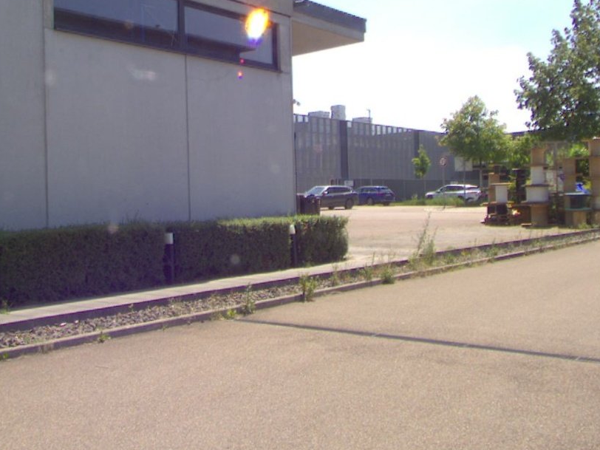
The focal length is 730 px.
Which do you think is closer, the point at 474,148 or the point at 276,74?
the point at 276,74

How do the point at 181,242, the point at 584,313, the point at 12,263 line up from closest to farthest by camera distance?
the point at 12,263
the point at 584,313
the point at 181,242

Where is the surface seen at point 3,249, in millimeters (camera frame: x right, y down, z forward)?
(-3544, 286, 8329)

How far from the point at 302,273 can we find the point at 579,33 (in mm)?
32802

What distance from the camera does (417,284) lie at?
1214cm

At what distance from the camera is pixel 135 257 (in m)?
9.91

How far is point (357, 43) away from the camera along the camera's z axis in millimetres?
17408

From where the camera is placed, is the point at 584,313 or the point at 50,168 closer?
the point at 584,313

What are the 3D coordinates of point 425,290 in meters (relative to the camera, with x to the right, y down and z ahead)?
(1.87, 0.94, 11.38)

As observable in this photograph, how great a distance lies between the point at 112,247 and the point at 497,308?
5011mm

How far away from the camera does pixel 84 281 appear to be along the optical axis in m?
9.26

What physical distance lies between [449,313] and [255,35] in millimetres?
7846

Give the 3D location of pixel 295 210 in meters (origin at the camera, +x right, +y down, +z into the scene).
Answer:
(-0.12, -0.28, 14.85)

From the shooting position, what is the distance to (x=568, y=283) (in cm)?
1191

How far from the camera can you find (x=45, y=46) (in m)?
10.1

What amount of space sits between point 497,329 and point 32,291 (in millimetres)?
5377

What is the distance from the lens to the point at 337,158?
8022 cm

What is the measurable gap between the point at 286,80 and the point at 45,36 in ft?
18.7

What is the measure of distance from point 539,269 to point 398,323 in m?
6.68

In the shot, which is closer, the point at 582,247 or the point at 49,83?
the point at 49,83

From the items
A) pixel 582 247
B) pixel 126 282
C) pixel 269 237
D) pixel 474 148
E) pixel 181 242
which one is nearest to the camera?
pixel 126 282

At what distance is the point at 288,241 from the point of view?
12660 mm

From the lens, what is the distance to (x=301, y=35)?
16404 mm
